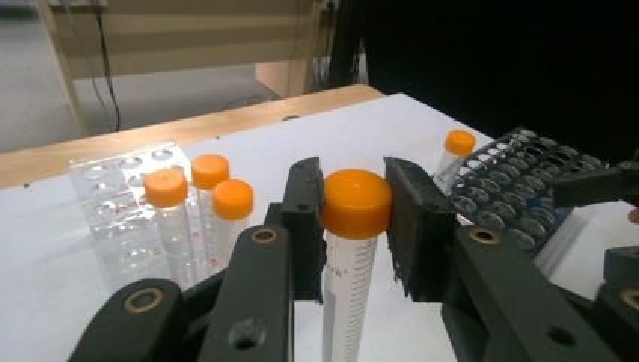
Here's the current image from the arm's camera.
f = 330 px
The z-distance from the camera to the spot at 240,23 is 149.7 cm.
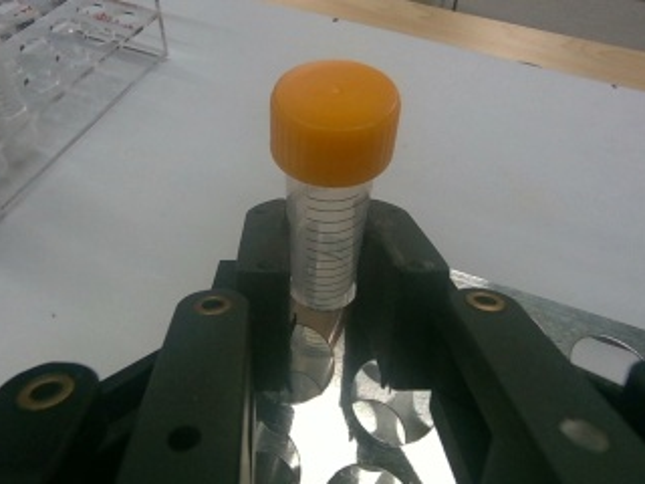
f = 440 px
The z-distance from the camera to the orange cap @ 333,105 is 6.0 cm.
